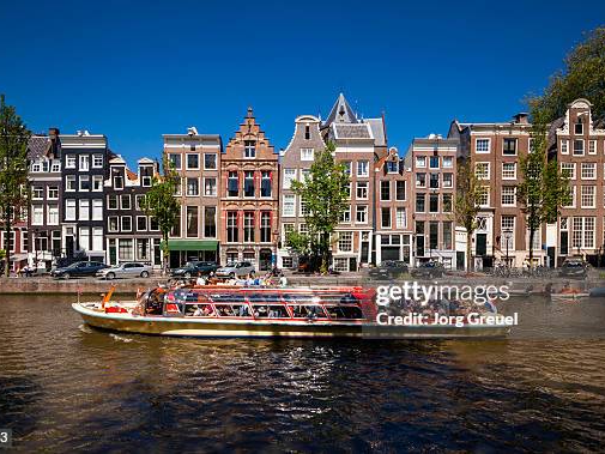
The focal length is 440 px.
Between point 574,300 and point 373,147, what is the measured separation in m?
25.6

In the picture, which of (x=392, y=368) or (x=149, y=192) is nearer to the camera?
(x=392, y=368)

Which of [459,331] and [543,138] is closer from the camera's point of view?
[459,331]

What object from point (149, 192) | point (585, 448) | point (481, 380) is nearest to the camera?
point (585, 448)

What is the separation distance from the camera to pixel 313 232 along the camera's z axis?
146 ft

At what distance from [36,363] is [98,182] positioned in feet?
120

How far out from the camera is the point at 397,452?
1151 centimetres

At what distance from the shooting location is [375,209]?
51.4 m

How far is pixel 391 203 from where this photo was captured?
5113cm

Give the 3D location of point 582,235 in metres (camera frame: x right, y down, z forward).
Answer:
(33.12, 0.99, 51.95)

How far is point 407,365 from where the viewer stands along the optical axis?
18634mm

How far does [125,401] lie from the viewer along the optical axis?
47.0ft

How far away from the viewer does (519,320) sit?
84.3 feet

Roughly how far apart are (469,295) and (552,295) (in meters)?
18.4

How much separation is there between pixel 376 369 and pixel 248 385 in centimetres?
552

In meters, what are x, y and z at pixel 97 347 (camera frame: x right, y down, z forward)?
(-9.82, 5.80, 20.71)

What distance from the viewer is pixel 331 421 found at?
1333cm

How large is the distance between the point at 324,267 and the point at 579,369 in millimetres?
27386

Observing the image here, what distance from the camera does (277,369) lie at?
712 inches

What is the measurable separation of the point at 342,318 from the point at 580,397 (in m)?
10.6

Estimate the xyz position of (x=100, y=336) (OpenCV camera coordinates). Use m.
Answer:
(-10.73, 5.77, 22.90)

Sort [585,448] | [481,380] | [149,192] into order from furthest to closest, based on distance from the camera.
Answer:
[149,192], [481,380], [585,448]

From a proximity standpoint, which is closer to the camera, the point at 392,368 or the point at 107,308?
the point at 392,368
